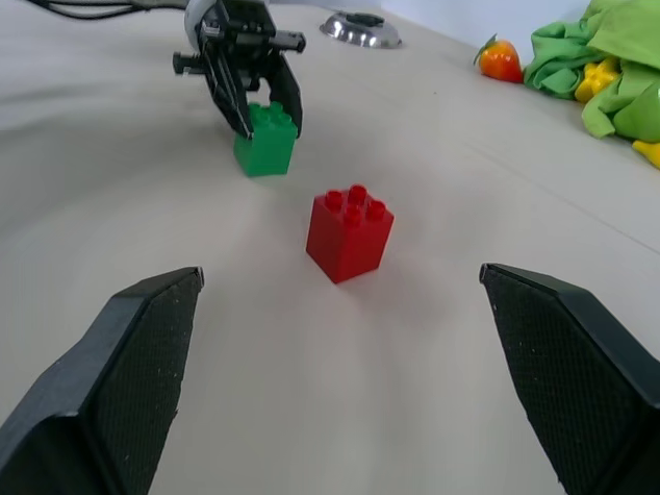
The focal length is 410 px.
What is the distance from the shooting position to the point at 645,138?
0.481 meters

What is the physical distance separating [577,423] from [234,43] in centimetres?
30.8

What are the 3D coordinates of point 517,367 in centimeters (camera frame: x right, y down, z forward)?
(4.0, 2.5, 8.7)

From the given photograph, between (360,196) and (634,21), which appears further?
(634,21)

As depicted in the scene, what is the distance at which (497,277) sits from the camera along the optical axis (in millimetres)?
98

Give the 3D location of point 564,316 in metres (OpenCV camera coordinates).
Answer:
(0.041, 0.012, 0.071)

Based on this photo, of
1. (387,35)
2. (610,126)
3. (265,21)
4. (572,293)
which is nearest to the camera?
(572,293)

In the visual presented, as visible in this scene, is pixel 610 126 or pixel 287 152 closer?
pixel 287 152

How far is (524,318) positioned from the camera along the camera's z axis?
3.33 inches

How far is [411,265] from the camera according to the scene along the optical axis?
25.8 cm

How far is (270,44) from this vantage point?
0.307 meters

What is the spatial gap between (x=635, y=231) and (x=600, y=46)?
0.354 m

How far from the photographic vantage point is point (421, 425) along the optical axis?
17.2 centimetres

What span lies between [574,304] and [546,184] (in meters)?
0.349

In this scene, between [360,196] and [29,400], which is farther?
[360,196]

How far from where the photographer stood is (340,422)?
17.0 cm

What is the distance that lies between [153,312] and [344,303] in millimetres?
158

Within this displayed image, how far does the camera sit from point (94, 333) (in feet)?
0.213

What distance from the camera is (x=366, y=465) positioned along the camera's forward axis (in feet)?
0.514

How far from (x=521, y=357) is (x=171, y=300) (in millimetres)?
73

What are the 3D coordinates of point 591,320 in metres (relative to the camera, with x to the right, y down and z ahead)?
(0.044, 0.012, 0.069)

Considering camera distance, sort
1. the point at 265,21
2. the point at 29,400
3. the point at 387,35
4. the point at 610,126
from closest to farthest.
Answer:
the point at 29,400, the point at 265,21, the point at 610,126, the point at 387,35

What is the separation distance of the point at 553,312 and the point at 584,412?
17 mm
